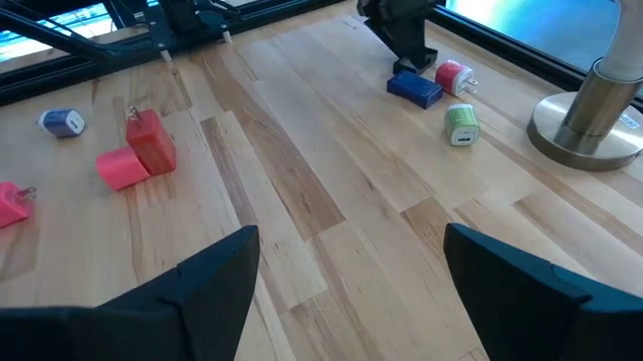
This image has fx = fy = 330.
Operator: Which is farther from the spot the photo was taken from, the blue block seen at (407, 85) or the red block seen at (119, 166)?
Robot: The blue block
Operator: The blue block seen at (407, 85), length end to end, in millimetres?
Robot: 64 millimetres
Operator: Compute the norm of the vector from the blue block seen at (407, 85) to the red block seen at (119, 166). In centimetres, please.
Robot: 33.6 centimetres
